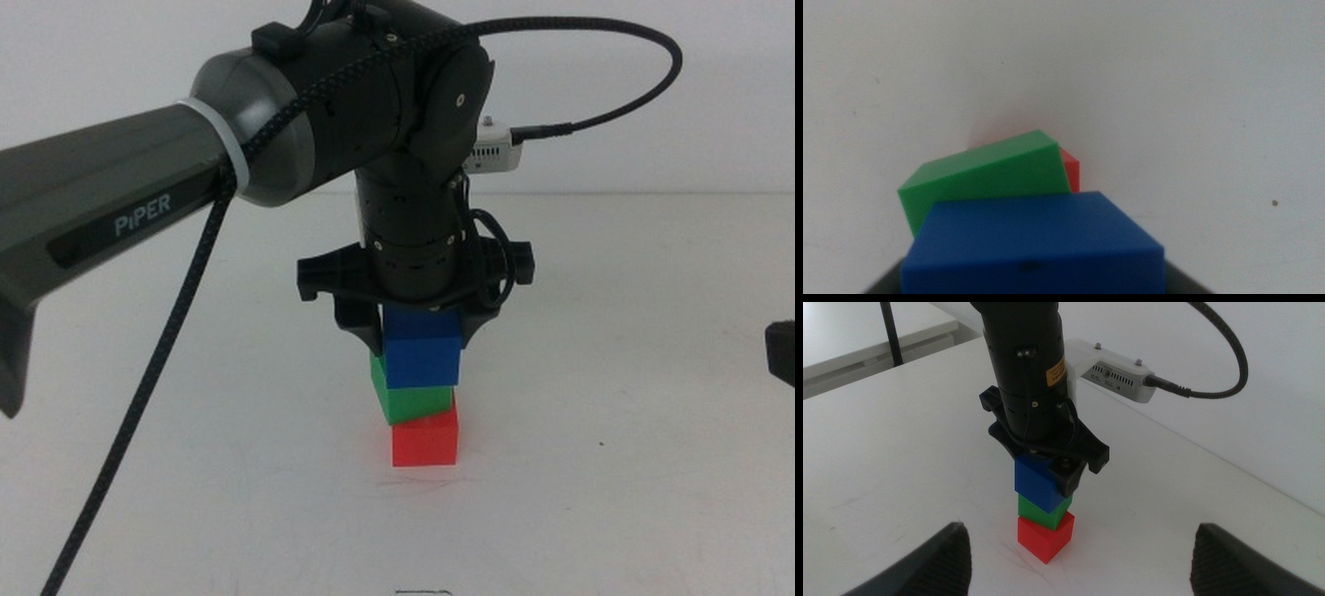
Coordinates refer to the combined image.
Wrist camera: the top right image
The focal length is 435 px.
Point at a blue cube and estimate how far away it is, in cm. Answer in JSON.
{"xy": [1032, 274], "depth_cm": 9.1}
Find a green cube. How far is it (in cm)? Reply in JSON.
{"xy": [984, 179], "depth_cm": 13.0}
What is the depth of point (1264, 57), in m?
0.230
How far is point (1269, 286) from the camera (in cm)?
25.3
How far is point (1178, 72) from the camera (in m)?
0.227
